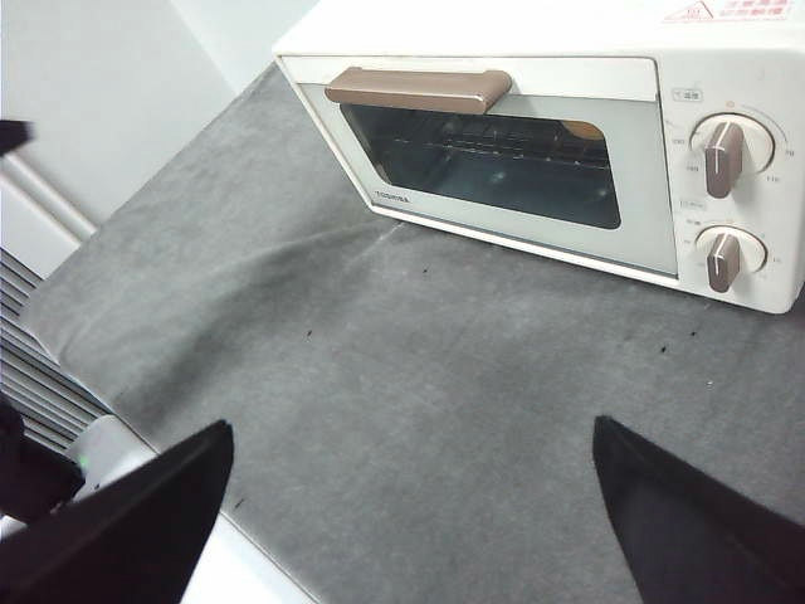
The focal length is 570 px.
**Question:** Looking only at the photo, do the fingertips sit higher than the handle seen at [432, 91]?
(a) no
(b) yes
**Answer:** (a) no

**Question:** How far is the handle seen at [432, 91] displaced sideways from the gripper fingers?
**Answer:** Right by 0.011 meters

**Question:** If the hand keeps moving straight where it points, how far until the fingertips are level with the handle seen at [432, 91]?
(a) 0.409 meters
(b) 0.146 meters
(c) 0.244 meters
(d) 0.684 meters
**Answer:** (c) 0.244 meters

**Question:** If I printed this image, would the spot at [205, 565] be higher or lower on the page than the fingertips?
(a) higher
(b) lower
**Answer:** (b) lower

